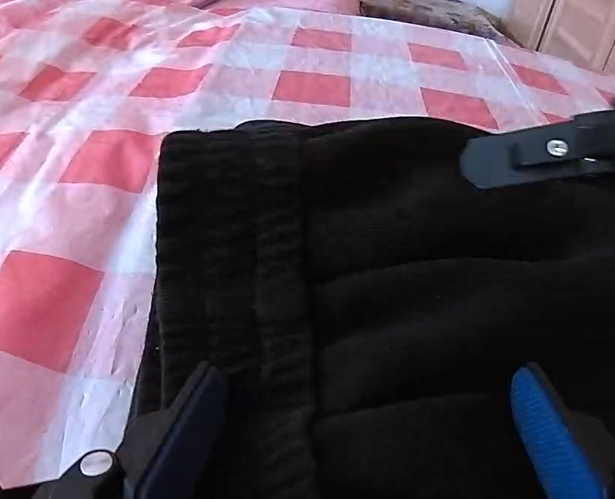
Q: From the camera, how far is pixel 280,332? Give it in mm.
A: 128 mm
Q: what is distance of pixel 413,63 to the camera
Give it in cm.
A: 38.5 cm
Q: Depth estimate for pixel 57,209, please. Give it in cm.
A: 21.9 cm
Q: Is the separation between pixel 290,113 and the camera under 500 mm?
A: Yes
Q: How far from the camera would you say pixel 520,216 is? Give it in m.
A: 0.152 m
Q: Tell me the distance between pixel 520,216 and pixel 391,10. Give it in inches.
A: 53.2 in
